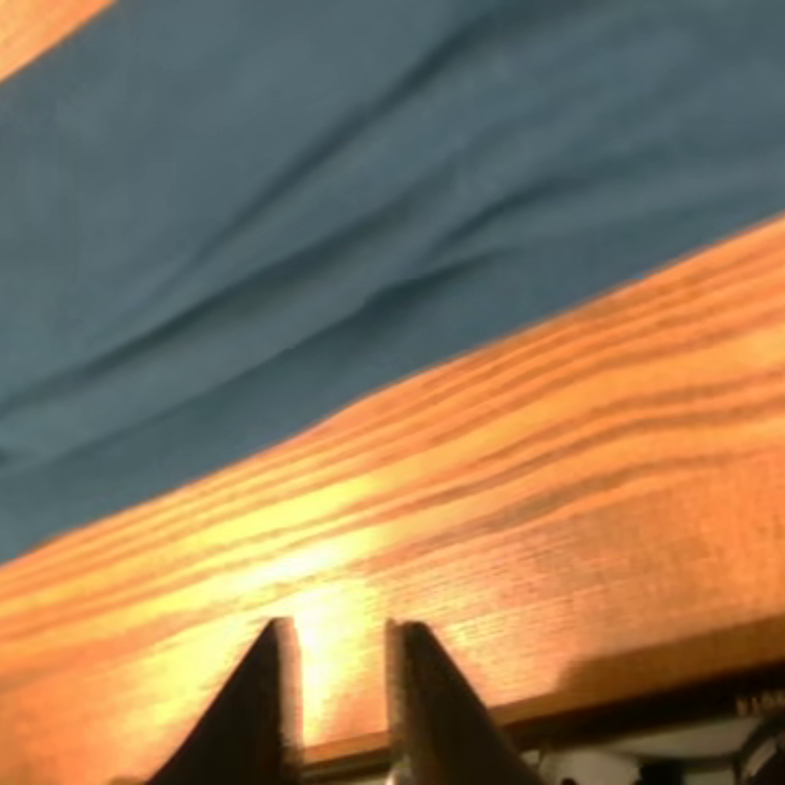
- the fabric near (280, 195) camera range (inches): 11
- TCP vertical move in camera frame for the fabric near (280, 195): up
